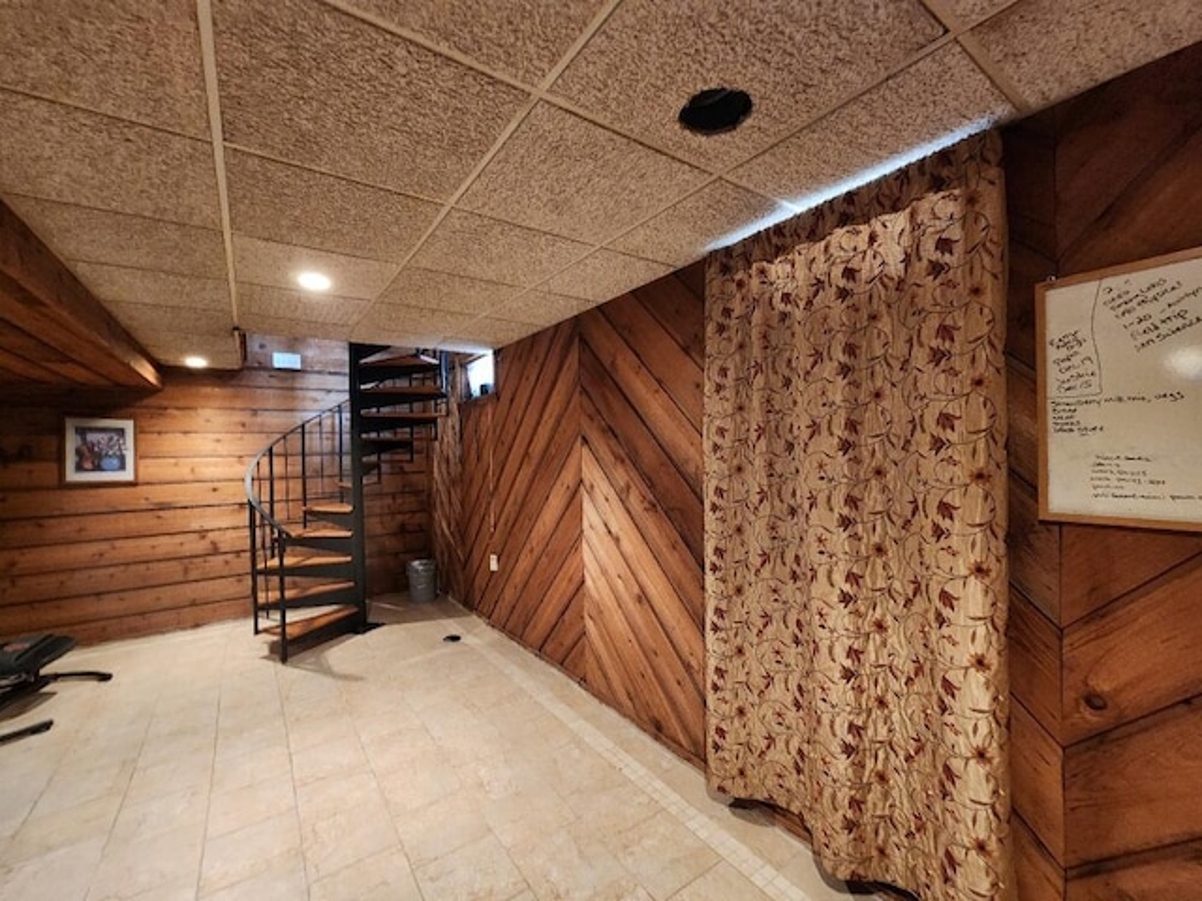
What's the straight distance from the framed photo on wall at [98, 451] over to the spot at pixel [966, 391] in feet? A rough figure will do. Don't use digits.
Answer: Fifteen feet.
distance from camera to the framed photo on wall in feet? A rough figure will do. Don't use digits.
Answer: Eleven feet.
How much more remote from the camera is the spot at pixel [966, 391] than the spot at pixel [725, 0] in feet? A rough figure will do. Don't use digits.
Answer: One foot.
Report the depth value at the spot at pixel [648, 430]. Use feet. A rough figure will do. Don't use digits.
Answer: Eight feet.
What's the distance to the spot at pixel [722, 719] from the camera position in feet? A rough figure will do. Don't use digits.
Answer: Seven feet.
